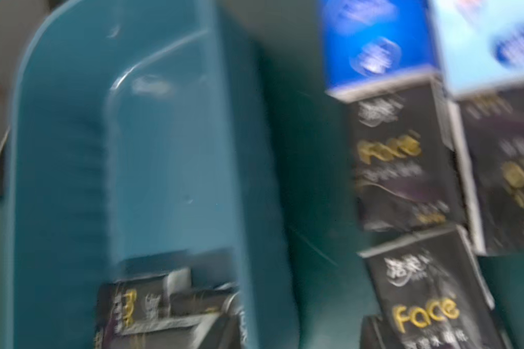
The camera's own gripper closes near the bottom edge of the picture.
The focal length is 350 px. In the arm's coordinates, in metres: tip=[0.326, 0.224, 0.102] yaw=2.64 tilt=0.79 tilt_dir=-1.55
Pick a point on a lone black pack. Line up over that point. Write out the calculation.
Lone black pack: pixel (443, 322)
Going straight down, the gripper lands at: (370, 286)
Gap right in the picture ≈ 0.034 m
Gap up in the picture ≈ -0.009 m
Picture right, in the arm's axes = (cos(yaw), sin(yaw)) = (cos(2.64), sin(2.64)) = (-0.877, 0.481)
Picture up, in the arm's axes = (-sin(yaw), cos(yaw)) = (-0.481, -0.877)
Move = gap right · picture right + gap up · picture up = 0.034 · (-0.877, 0.481) + (-0.009) · (-0.481, -0.877) = (-0.025, 0.024) m
Target = tip + move = (0.326, 0.224) + (-0.025, 0.024) = (0.301, 0.248) m
Distance to move = √((-0.025)² + 0.024²) = 0.035 m
Lined up already (within 0.02 m)? 0.035 ≥ 0.02, so no
